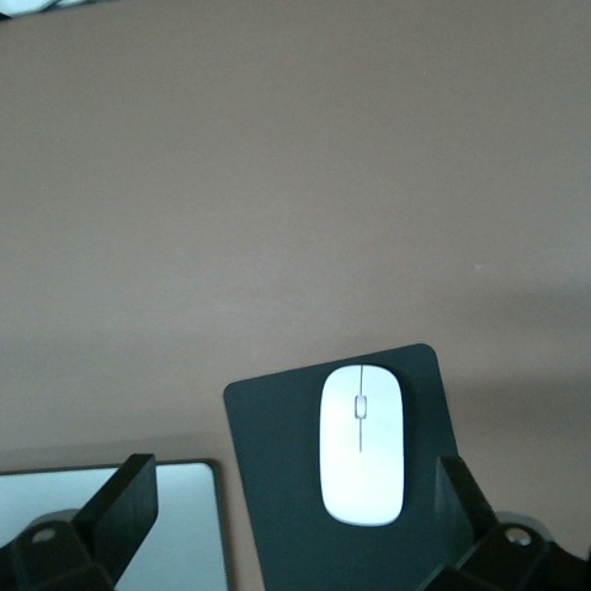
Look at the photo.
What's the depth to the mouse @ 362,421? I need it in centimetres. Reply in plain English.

Looks like 32.4 cm.

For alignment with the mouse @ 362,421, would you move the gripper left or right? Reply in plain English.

Right, that's it.

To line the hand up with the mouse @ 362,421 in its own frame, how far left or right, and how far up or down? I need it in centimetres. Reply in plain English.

Shift 3.5 cm to the right and 3.4 cm down.

